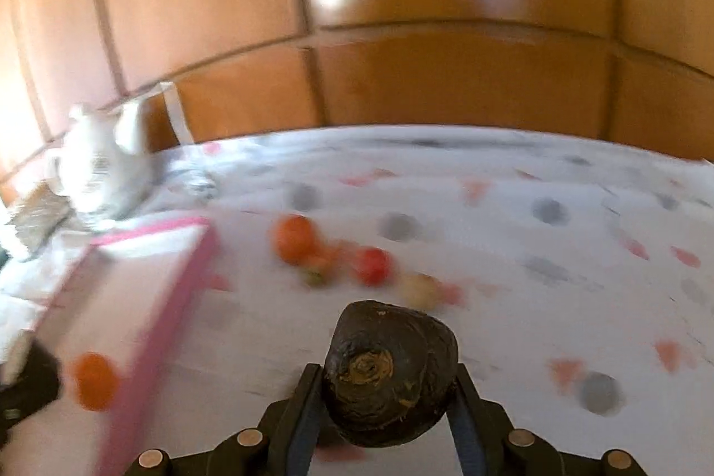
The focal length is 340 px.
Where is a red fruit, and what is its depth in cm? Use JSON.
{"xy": [371, 265], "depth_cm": 23.8}
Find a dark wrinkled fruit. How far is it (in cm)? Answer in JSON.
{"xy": [390, 370], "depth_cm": 10.1}
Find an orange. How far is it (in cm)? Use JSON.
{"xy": [294, 234], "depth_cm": 25.4}
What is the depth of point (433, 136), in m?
0.402
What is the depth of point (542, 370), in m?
0.183
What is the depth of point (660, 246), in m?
0.243
